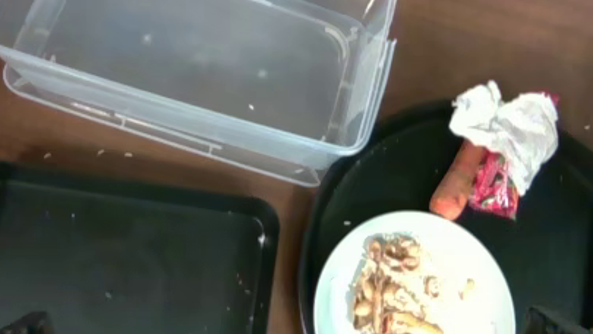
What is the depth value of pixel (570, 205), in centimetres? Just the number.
49.6
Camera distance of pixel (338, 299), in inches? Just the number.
16.8
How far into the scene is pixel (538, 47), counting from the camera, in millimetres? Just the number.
550
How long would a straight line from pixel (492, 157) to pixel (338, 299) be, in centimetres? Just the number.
20.7
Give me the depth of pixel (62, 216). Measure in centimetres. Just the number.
41.5
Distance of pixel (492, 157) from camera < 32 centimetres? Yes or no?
No.
